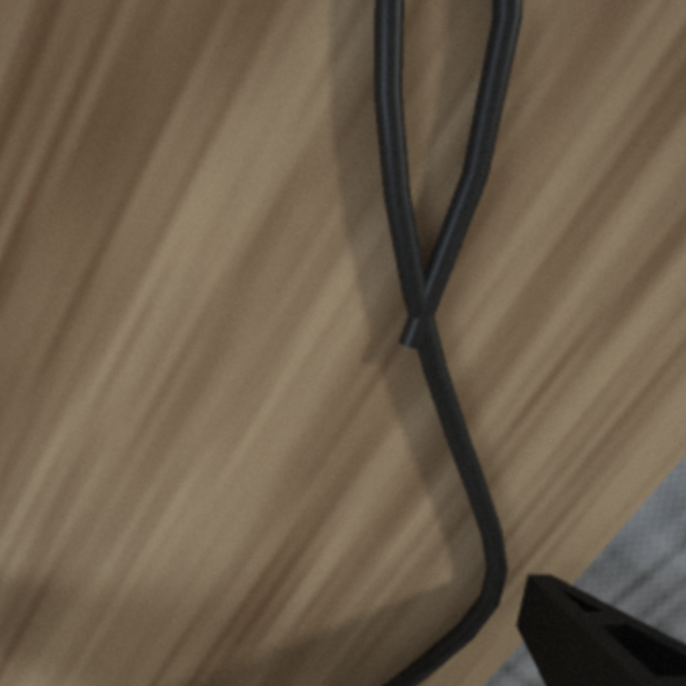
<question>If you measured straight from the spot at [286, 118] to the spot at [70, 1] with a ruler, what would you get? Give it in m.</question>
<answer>Around 0.031m, point to point.</answer>
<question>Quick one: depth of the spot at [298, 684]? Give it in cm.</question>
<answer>Close to 11.0cm.</answer>
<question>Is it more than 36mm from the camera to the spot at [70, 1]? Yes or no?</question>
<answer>yes</answer>
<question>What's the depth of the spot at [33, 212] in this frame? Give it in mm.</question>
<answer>It's about 82mm away.</answer>
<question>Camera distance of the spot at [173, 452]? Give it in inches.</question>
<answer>The camera is 3.7in from the spot at [173, 452].</answer>
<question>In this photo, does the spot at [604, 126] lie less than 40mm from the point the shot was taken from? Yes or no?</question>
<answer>no</answer>
